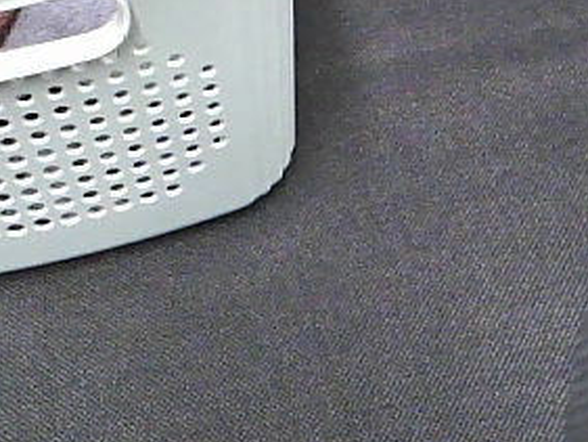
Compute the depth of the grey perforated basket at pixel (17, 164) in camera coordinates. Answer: 36.7 centimeters.
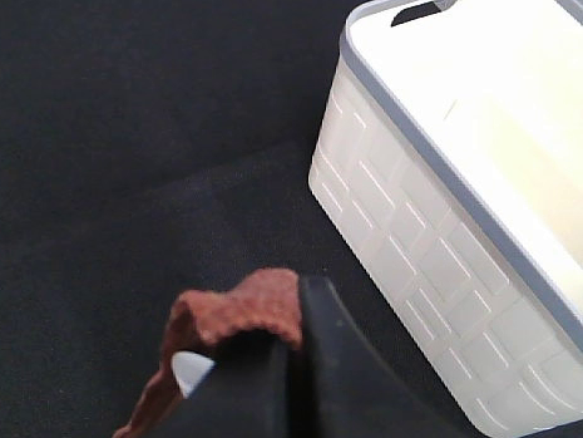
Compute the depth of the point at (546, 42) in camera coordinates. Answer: 62.6 centimeters.
